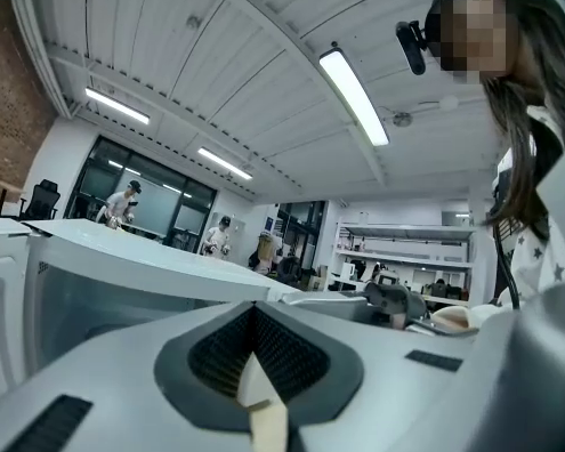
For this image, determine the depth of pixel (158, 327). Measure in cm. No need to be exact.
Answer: Depth: 6 centimeters.
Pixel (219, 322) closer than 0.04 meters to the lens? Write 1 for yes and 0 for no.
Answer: 0
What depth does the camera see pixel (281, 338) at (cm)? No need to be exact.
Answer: Estimated at 8 centimeters.
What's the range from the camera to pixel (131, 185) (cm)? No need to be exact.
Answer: Pixel (131, 185) sits about 192 centimeters away.
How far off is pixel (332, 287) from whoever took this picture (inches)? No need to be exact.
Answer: It's roughly 110 inches from the lens.
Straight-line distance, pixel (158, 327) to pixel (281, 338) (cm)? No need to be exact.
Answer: About 6 centimeters.
